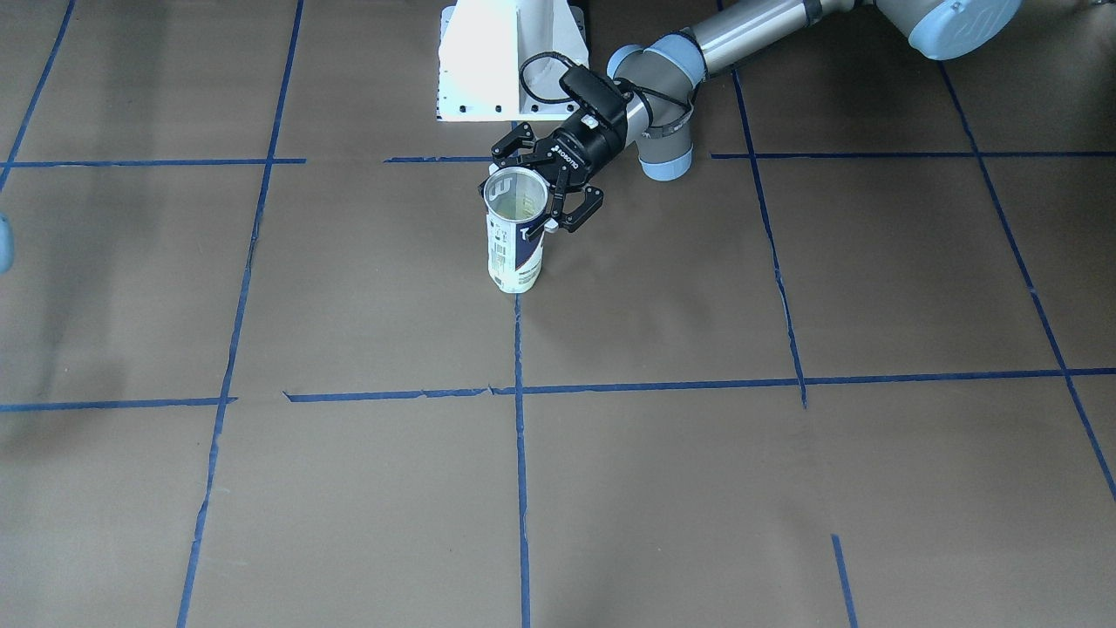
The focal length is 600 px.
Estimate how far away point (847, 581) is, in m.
0.75
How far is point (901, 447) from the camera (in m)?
0.82
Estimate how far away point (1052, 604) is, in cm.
75.2
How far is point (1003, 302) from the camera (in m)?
0.92
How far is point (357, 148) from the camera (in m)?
0.99
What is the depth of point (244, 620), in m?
0.70
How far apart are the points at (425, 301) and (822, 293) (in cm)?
59.9
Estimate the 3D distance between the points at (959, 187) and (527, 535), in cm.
90.5
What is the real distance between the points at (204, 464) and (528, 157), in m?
0.57
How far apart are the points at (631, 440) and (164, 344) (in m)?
0.66
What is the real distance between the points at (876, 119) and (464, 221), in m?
0.75
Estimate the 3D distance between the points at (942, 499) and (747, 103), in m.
0.70
